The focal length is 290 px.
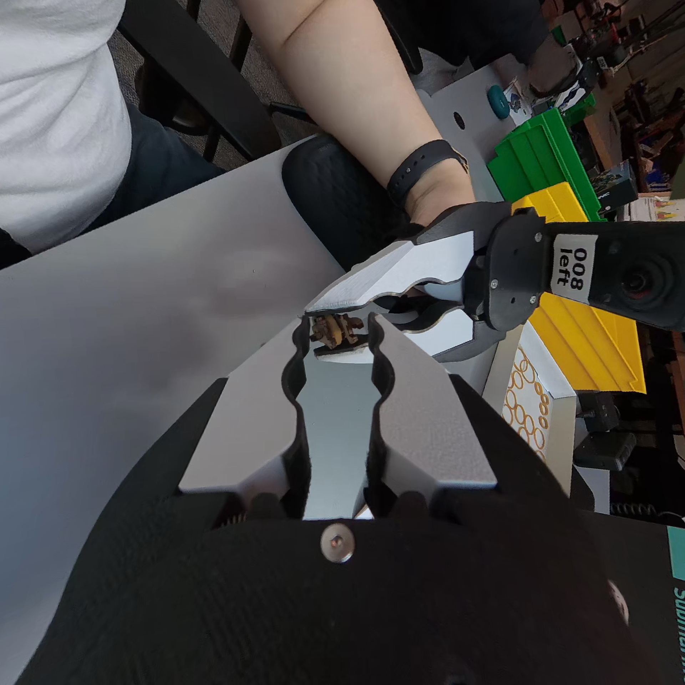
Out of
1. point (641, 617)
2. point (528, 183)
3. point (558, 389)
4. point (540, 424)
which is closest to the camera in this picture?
point (641, 617)

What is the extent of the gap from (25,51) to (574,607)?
321mm

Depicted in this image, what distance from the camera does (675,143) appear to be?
3694 millimetres

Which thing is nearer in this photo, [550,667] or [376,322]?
[550,667]

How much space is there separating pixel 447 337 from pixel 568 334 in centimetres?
36.3

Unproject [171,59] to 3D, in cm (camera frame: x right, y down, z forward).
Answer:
(-19.9, -32.9, 33.4)

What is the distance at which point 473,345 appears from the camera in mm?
188

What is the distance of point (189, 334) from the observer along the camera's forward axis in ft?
0.612

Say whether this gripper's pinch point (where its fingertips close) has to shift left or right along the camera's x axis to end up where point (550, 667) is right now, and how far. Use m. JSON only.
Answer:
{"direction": "right", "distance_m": 0.029}

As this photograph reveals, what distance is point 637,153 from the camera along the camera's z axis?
145.83 inches

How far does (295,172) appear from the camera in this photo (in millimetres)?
249

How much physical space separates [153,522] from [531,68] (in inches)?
45.50

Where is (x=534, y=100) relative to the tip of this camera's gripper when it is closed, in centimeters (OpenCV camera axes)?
(54.7, -67.3, 66.3)

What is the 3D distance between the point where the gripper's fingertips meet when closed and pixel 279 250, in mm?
120

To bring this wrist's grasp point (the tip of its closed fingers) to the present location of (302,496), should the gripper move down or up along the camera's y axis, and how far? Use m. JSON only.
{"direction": "down", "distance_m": 0.121}

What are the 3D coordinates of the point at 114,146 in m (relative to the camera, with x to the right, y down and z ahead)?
(-0.192, -0.165, 0.242)

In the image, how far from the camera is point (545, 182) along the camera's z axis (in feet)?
1.760

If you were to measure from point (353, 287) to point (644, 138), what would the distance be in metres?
6.252

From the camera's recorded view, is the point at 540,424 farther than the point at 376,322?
Yes

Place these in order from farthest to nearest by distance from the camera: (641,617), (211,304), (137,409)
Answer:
(641,617)
(211,304)
(137,409)

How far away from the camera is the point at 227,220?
22.0 centimetres

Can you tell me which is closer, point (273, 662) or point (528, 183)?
point (273, 662)

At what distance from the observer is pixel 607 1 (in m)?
2.794

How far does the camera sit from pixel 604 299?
0.154 meters

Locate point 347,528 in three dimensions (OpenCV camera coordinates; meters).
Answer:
(0.001, 0.034, 0.052)

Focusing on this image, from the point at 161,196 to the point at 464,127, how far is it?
0.553 m

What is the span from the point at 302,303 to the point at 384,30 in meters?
0.253
